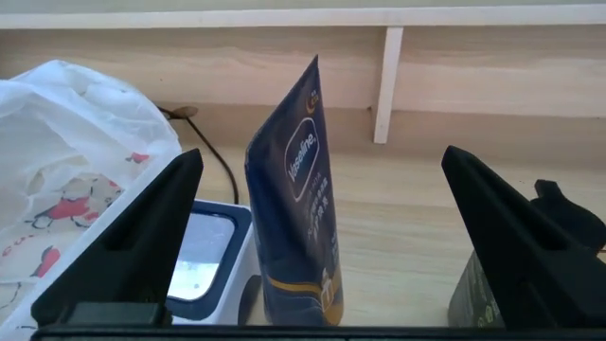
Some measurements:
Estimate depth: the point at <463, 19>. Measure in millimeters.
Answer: 328 millimeters
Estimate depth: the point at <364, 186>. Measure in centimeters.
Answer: 37.3 centimeters
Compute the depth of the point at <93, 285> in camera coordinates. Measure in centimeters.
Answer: 6.4 centimeters
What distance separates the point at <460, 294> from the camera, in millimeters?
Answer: 222 millimeters
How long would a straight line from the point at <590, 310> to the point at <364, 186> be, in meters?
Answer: 0.313 meters
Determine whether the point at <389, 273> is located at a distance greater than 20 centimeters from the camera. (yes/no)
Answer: yes
